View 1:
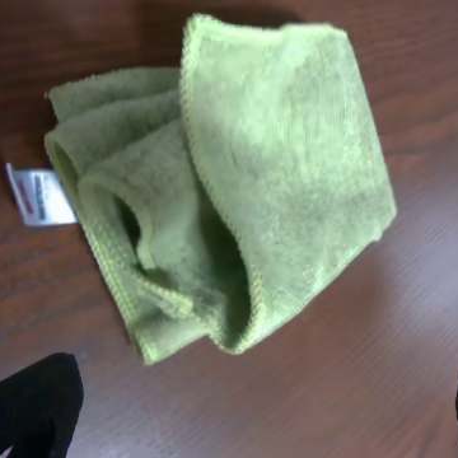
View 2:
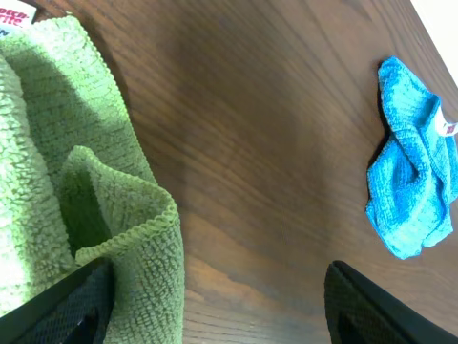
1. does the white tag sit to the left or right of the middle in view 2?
Right.
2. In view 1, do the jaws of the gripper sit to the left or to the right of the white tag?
Right.
